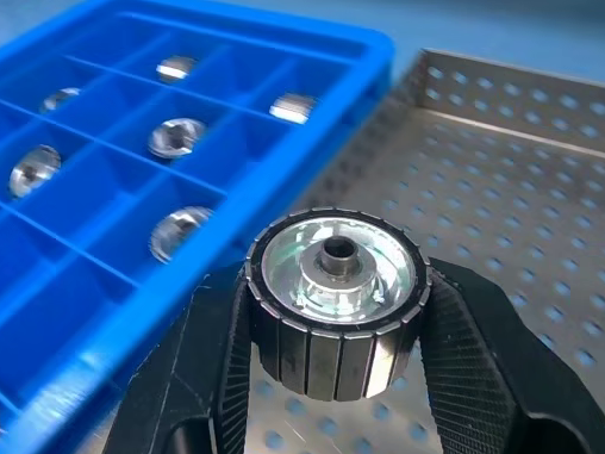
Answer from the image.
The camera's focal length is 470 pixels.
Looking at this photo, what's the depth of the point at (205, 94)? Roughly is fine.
About 34 cm from the camera.

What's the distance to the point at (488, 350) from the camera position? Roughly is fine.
I'd estimate 7 cm.

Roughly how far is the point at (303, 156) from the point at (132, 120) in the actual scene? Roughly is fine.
approx 13 cm

